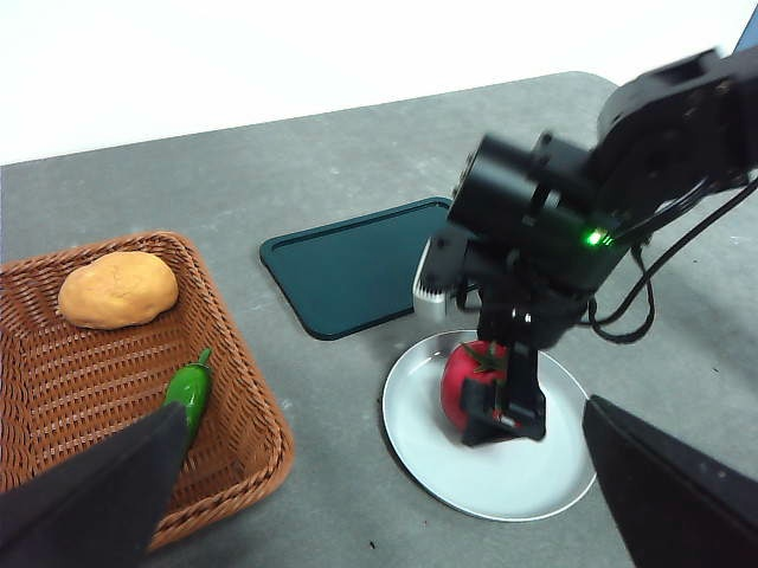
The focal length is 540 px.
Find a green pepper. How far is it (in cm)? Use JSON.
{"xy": [187, 389], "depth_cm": 41.5}
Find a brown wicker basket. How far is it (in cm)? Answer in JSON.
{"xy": [75, 385], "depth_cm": 44.6}
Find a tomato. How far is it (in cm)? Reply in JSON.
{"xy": [475, 360], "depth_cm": 43.3}
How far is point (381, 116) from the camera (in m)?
0.893
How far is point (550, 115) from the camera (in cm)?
96.0
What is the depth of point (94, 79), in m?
0.680
